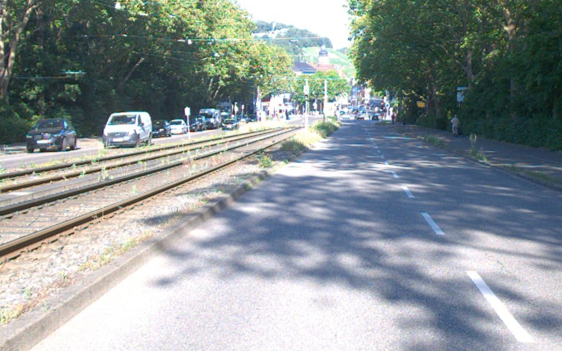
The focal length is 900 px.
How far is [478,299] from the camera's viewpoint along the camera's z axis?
7.85 m

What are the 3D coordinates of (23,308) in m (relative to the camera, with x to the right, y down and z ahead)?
(-1.95, 0.95, 7.08)

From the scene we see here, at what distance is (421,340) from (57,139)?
42326 mm

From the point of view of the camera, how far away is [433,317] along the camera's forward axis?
712 centimetres

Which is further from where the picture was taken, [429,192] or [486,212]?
[429,192]

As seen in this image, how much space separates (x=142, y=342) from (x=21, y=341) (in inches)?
33.2

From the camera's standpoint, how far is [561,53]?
3456 cm

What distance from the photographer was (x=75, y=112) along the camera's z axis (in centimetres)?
7026

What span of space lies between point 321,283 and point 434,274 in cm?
128

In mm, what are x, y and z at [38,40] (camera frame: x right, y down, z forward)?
(-17411, -9284, 65924)

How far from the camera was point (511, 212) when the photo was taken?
51.1 ft

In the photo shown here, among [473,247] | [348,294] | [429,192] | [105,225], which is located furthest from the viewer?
[429,192]

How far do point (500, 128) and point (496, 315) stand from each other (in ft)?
158

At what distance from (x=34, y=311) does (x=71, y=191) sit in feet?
40.9

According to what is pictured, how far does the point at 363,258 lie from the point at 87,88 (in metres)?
63.2

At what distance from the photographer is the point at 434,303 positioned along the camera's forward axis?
7.68m

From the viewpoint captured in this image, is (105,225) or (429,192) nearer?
(105,225)

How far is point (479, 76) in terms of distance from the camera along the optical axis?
7424 cm

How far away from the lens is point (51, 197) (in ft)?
58.0

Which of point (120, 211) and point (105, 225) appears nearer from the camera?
point (105, 225)

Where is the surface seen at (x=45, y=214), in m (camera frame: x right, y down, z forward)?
(-3.76, 0.58, 14.81)

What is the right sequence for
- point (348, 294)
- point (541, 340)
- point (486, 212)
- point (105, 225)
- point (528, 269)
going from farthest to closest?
point (486, 212)
point (105, 225)
point (528, 269)
point (348, 294)
point (541, 340)

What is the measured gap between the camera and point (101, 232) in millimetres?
12204
